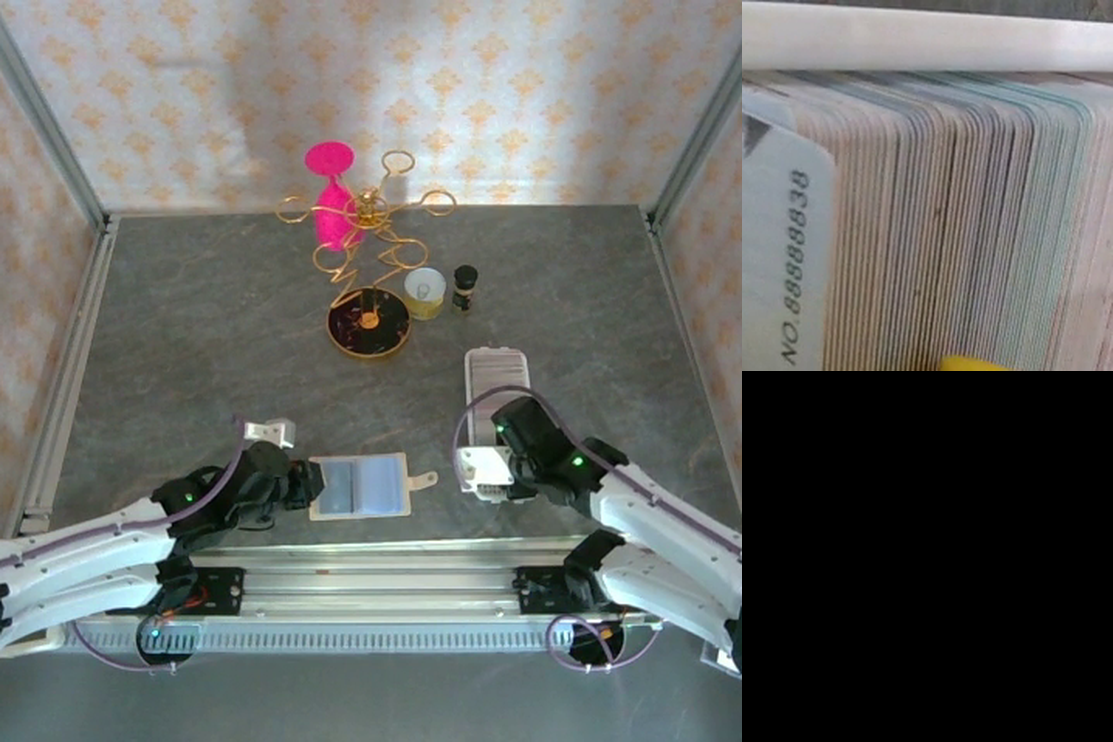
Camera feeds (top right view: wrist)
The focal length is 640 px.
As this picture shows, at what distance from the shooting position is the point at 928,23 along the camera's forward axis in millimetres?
88

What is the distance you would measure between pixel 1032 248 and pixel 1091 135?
18 mm

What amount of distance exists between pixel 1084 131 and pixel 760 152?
0.047 metres

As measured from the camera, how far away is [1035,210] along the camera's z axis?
0.093 metres

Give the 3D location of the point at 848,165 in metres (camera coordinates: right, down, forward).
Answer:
(-0.009, -0.002, 0.069)

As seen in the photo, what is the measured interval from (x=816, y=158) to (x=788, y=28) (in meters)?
0.020

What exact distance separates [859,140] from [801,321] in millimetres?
23

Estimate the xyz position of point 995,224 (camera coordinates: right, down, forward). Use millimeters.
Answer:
(9, 5, 88)

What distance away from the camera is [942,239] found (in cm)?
8.3

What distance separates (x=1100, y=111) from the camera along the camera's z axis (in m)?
0.096

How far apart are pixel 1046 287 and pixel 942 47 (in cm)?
4.0

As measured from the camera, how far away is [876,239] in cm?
7.6

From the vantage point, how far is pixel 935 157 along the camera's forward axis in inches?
3.05

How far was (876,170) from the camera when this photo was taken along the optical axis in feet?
0.238

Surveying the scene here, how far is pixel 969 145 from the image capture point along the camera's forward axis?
8.0cm

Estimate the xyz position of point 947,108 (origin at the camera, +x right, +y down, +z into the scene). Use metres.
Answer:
(0.002, -0.010, 0.080)

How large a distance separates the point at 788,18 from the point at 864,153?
0.020m

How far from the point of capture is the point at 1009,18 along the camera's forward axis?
0.317ft
